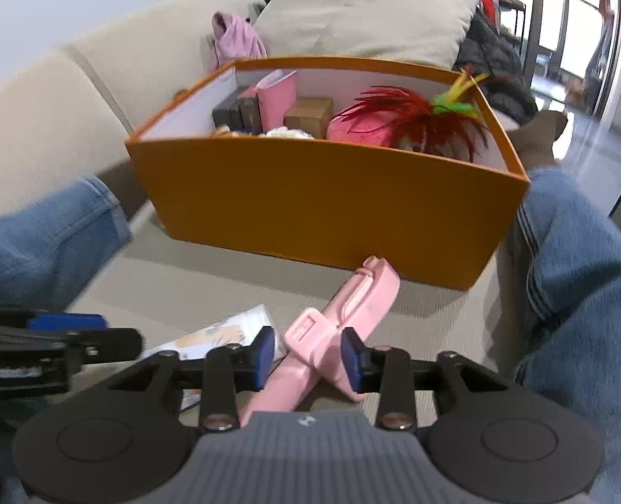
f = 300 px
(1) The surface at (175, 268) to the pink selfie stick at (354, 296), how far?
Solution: around 17.4 cm
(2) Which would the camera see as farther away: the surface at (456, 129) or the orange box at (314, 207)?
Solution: the surface at (456, 129)
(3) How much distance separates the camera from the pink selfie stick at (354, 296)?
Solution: around 19.6 cm
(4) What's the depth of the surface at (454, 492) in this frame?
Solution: around 3.2 cm
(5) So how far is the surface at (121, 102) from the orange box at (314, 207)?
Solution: around 41.2 cm
